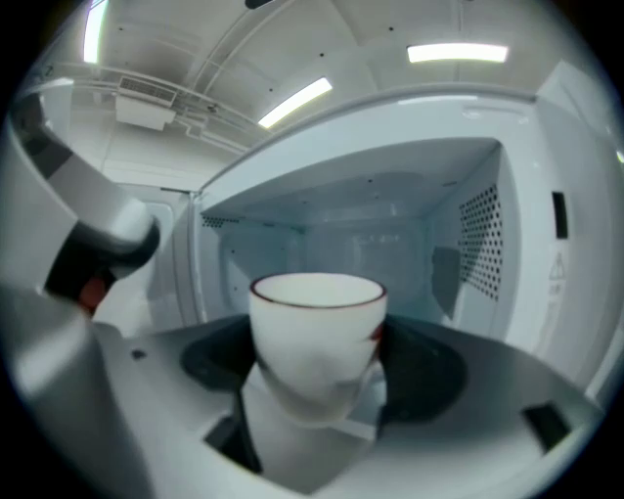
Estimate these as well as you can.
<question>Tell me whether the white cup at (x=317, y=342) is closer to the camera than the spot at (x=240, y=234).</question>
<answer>yes</answer>
